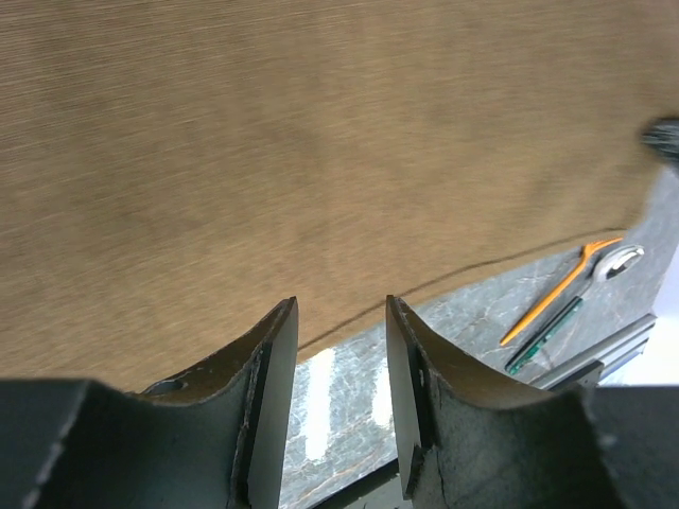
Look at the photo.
The straight-line distance between the gripper tips and the orange fork located at x=569, y=278 is 33.5cm.
Relative to the gripper, the cloth located at x=215, y=159 is on the left.
In the pointing direction, the distance still to close between the jaws and the cloth located at x=215, y=159 is 5.8cm.
